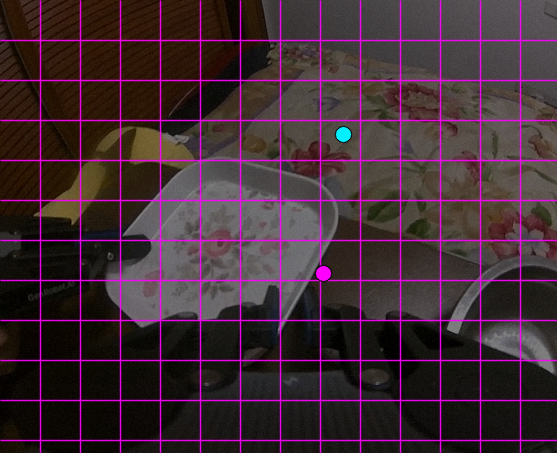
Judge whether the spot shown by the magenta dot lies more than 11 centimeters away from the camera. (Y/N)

Y

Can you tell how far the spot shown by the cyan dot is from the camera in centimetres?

67.4

